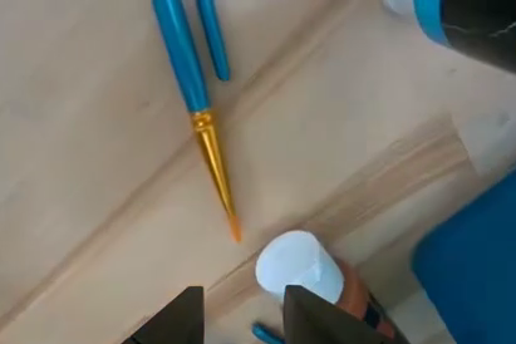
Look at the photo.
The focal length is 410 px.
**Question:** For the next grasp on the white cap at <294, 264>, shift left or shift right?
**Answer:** right

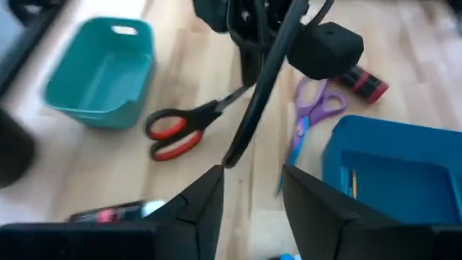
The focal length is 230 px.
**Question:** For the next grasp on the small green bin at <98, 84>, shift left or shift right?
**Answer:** left

